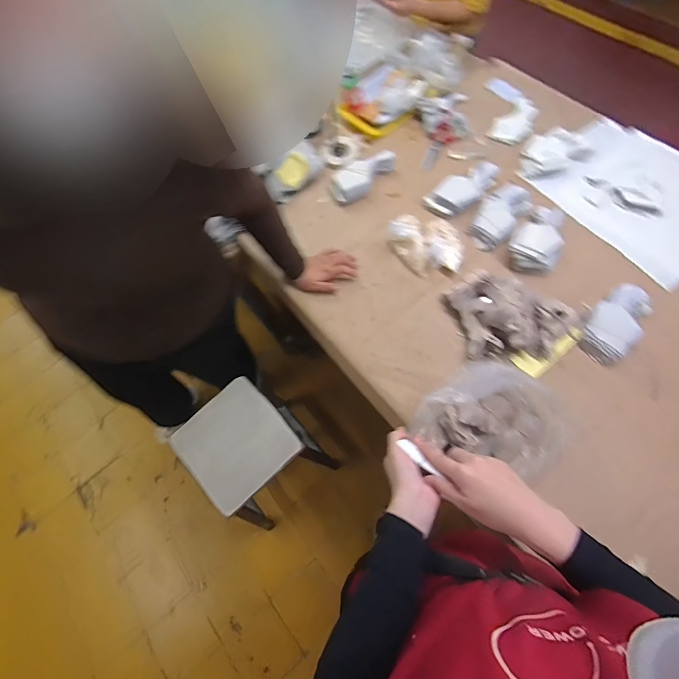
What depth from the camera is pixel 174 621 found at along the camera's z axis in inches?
50.06

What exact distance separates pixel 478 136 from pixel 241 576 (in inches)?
60.74

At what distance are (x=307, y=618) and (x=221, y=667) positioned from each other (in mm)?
288

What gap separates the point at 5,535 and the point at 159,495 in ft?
1.683

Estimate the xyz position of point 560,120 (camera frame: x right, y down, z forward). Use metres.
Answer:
(0.611, -0.604, 1.083)

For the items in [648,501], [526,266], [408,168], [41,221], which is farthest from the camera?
[408,168]

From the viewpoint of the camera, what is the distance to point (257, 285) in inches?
61.00

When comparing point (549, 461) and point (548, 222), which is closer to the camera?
point (549, 461)

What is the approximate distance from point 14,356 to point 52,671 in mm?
1235

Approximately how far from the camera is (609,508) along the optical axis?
2.258 ft

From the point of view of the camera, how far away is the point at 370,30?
1344 millimetres

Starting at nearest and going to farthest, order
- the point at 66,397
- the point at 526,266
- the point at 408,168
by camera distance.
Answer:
1. the point at 526,266
2. the point at 408,168
3. the point at 66,397

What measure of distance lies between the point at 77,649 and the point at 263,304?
1.281 meters

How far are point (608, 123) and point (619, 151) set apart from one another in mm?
130

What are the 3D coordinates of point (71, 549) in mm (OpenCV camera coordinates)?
(-922, 722, 1347)

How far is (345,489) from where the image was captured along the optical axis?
139.8 centimetres

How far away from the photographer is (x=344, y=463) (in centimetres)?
142.7

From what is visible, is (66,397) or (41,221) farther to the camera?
(66,397)

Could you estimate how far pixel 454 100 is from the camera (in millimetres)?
1113

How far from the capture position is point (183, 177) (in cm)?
75.3

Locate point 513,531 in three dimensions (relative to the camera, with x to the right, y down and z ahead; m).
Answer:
(0.189, 0.208, 0.427)

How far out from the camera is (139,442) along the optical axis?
60.91 inches

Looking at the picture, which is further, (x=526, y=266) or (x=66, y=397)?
(x=66, y=397)
